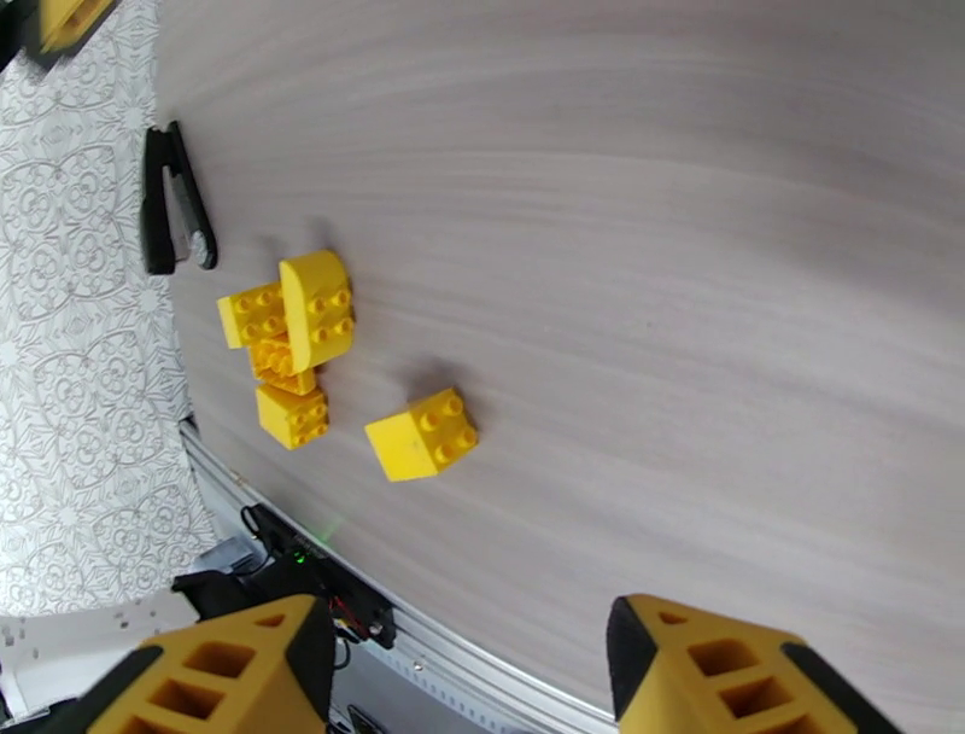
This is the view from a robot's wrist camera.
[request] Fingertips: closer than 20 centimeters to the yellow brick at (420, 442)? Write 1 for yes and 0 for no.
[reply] 1
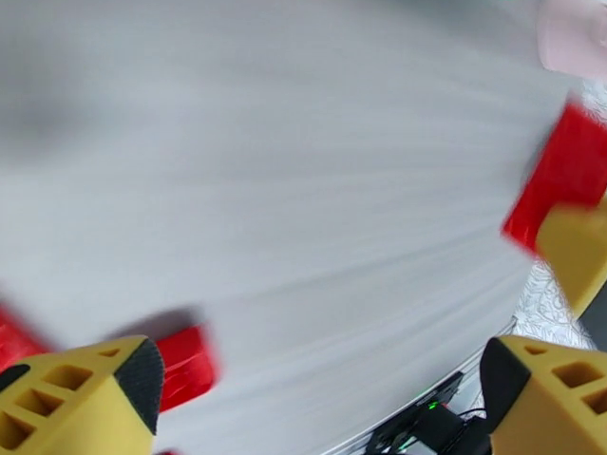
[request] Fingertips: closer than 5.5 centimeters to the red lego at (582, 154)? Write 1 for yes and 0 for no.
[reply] 0
